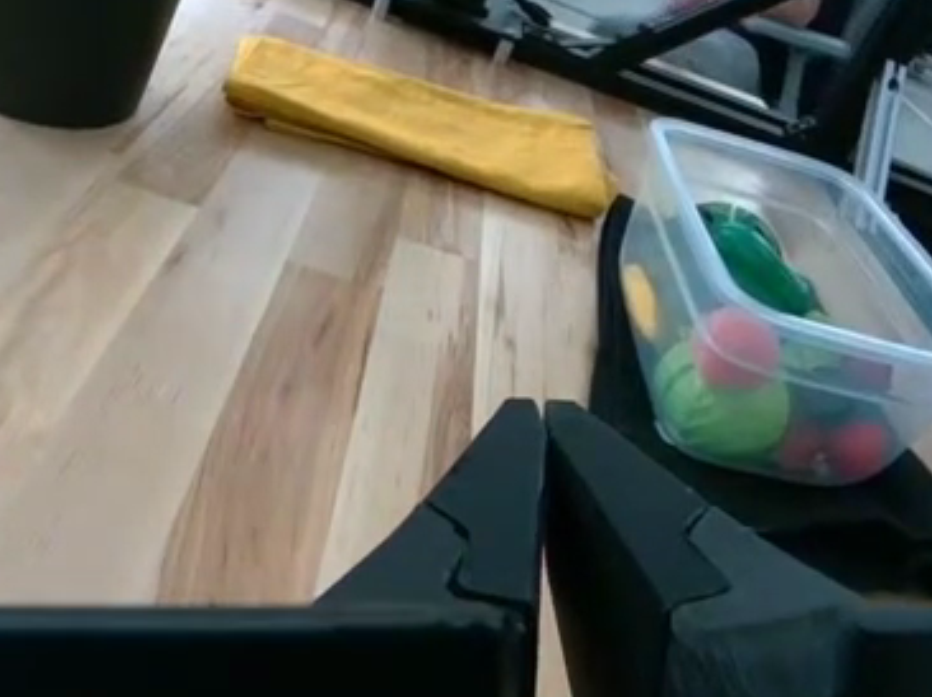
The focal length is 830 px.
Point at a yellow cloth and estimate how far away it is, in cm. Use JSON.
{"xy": [515, 151], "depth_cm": 51.8}
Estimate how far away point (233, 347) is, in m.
0.31
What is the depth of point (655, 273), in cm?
37.0
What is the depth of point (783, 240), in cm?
43.7
